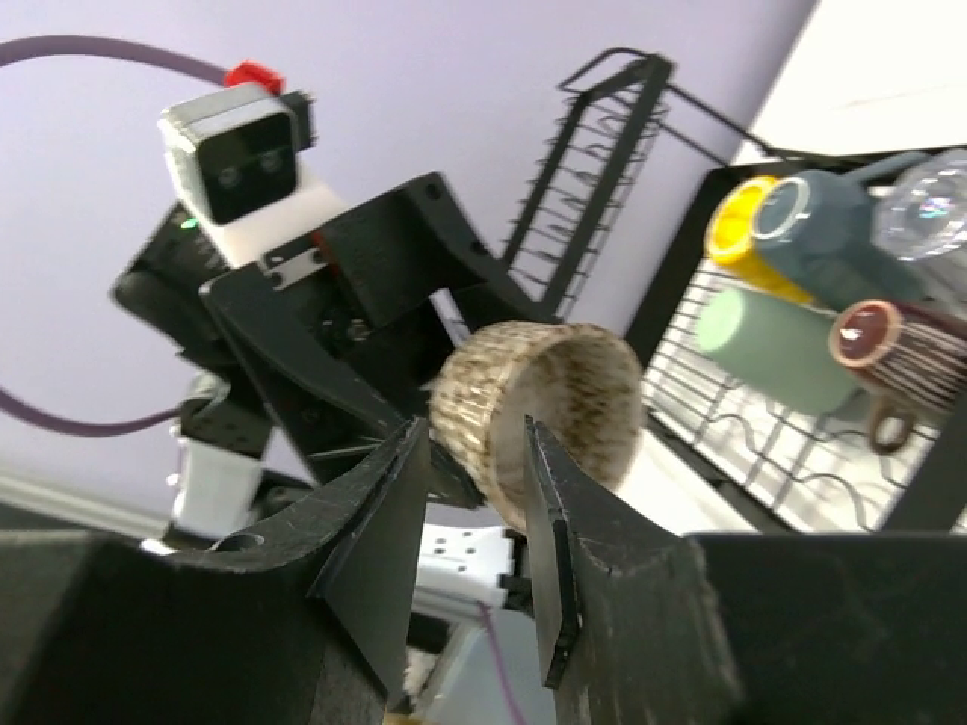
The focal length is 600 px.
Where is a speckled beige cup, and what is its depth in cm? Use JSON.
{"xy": [568, 376], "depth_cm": 22.8}
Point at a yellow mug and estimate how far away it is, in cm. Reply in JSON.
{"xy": [730, 248], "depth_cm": 49.4}
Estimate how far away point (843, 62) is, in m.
0.630
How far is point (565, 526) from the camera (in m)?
0.081
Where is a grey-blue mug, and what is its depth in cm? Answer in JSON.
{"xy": [813, 219], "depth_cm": 38.5}
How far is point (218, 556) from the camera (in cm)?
6.6
